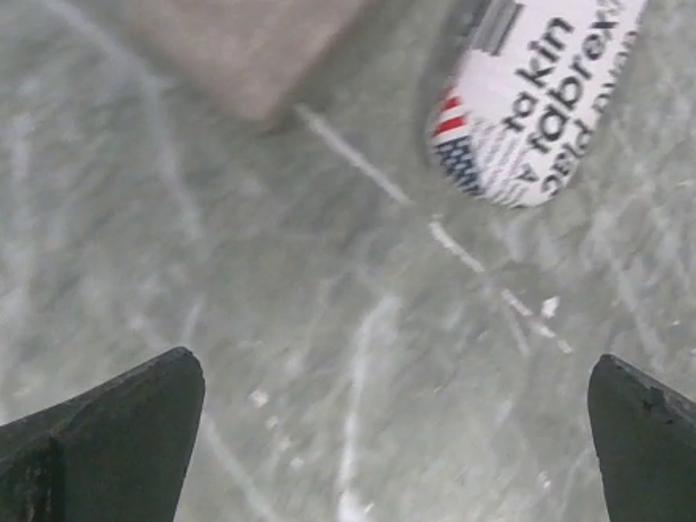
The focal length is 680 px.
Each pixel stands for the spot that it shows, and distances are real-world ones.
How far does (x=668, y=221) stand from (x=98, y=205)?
0.800 ft

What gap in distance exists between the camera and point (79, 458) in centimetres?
9.9

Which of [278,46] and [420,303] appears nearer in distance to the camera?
[278,46]

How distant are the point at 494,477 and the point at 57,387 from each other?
181 millimetres

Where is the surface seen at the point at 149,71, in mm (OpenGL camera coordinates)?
(-79, 76, -287)

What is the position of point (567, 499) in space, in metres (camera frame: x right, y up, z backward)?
(0.096, -0.104, -0.286)

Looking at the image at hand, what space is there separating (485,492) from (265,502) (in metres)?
0.092

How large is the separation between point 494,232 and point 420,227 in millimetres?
33

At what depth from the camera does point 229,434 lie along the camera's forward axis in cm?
28.0

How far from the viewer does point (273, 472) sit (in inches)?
11.02

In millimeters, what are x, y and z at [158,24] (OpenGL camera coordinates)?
(-67, 84, -254)

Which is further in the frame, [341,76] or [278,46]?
[341,76]

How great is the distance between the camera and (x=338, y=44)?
0.879 ft

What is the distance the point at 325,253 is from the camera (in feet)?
0.940

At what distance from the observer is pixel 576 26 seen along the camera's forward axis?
0.260 metres

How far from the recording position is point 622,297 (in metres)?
0.293

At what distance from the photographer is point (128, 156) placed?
284 mm

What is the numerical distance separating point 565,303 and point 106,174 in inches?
7.81

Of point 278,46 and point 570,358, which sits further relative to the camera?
point 570,358

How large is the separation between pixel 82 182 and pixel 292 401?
0.121 metres

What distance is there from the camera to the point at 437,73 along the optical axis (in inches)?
11.57
